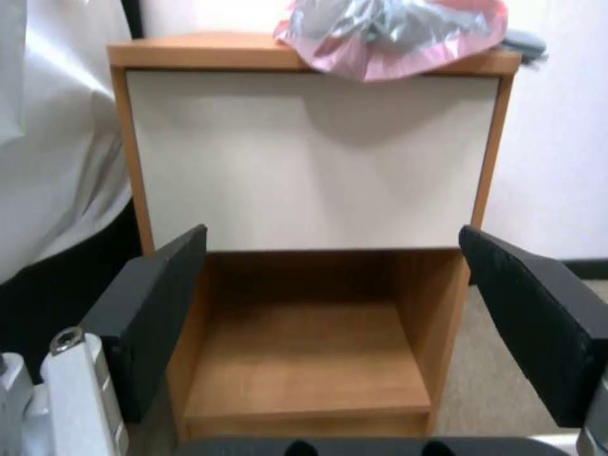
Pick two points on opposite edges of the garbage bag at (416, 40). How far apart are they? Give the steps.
Actual size ≈ 19.7 cm
Opposite edges: (280, 40), (503, 40)
Apparent size = 503 − 280 = 223 px
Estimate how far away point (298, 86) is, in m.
0.288
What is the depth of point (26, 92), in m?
0.258
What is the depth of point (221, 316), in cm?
58.4
